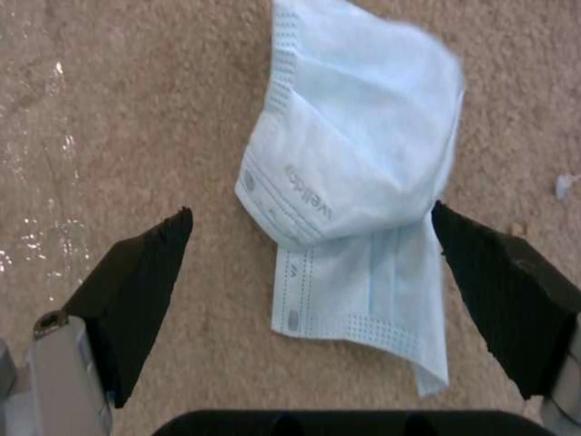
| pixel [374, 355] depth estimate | 6 inches. |
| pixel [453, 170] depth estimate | 6 inches. |
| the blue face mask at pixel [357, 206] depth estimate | 5 inches. |
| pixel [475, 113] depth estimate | 6 inches. |
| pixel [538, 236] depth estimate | 6 inches. |
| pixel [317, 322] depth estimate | 6 inches. |
